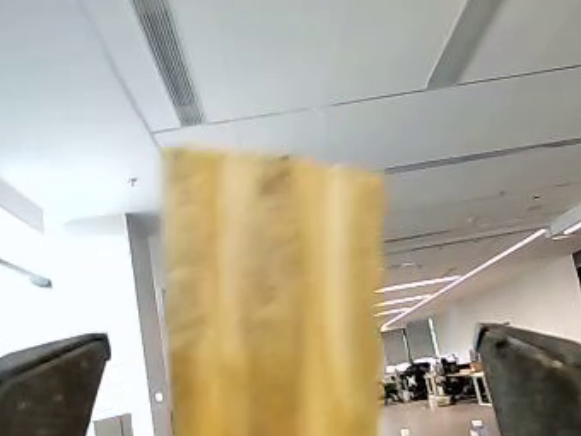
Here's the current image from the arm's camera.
I want to know how far the surface at (269, 195) is from the camera. Give it in cm.
Answer:
8.9
Compute the norm of the vector from the surface at (269, 195) to the surface at (255, 361). Give it in cm.
Answer:
2.8
Estimate the real-world distance between the surface at (265, 226) and the surface at (275, 190). Give it in cm.
Answer:
0.6
Tell me the distance between the camera and the surface at (255, 361). Give it in cm.
Answer:
8.4
Tell me the distance from the viewpoint to the surface at (504, 330). Give it in cm.
Answer:
8.6
